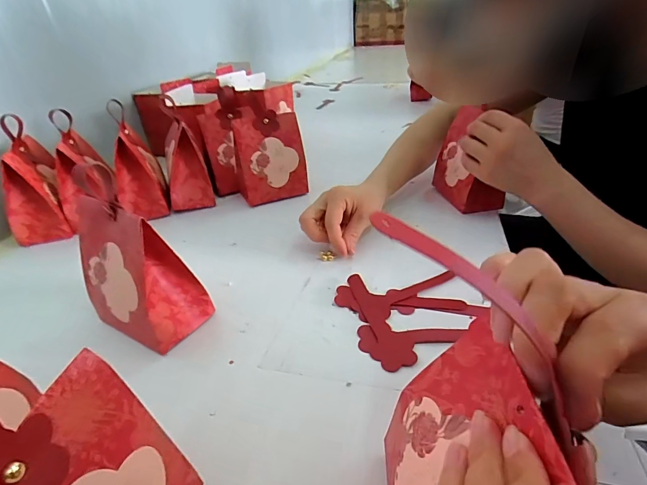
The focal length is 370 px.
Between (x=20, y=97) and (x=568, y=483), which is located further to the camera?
(x=20, y=97)

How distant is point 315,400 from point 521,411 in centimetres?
17.8

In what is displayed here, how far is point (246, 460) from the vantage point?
251 mm

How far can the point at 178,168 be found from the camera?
21.97 inches

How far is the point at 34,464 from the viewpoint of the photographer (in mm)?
141

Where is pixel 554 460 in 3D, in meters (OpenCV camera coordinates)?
(0.076, 0.071, 0.119)

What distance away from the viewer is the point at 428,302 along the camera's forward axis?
367mm

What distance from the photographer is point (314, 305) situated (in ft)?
1.245

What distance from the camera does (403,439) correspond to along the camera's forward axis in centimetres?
19.8

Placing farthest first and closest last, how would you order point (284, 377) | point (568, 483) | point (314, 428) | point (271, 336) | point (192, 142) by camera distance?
point (192, 142) > point (271, 336) > point (284, 377) > point (314, 428) > point (568, 483)

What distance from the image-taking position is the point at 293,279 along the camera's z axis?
424 mm

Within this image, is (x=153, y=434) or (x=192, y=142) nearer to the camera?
(x=153, y=434)

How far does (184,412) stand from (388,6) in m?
2.752

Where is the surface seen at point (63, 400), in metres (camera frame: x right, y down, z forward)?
(-0.110, 0.067, 0.157)

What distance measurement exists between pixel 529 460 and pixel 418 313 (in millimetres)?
235

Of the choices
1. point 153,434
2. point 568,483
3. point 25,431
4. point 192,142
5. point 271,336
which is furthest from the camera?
point 192,142

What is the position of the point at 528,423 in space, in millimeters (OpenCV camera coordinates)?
(76, 67, 134)

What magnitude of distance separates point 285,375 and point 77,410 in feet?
0.554

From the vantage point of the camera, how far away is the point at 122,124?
54.1 centimetres

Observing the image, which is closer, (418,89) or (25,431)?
(25,431)

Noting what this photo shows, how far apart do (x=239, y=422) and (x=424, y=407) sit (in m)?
0.152

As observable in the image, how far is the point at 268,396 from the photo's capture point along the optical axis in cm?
29.2

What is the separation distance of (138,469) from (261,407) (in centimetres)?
11.4
